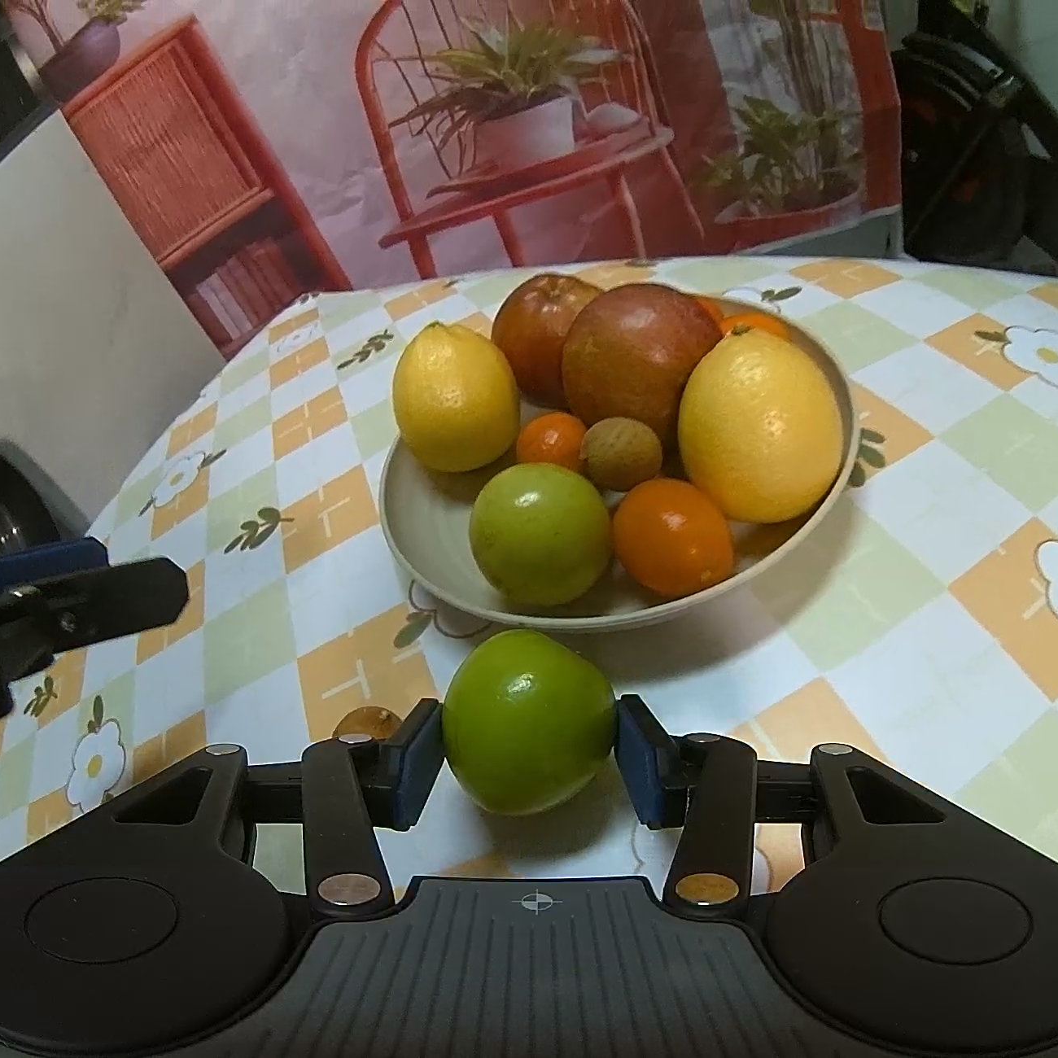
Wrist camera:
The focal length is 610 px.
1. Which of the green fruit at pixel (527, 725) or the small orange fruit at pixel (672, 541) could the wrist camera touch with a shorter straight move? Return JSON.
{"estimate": "the green fruit"}
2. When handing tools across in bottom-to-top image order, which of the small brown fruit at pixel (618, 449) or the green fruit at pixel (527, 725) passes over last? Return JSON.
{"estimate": "the small brown fruit"}
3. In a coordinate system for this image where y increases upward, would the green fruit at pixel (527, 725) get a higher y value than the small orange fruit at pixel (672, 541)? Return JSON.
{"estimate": "no"}
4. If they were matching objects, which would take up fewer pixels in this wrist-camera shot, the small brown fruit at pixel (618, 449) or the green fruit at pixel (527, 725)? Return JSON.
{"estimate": "the small brown fruit"}
